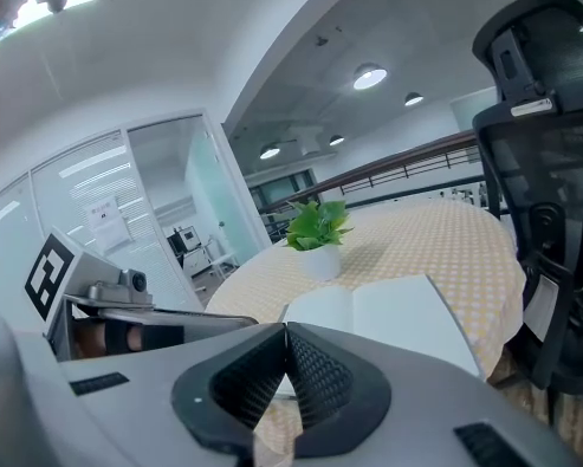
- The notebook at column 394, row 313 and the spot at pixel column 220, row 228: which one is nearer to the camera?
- That's the notebook at column 394, row 313.
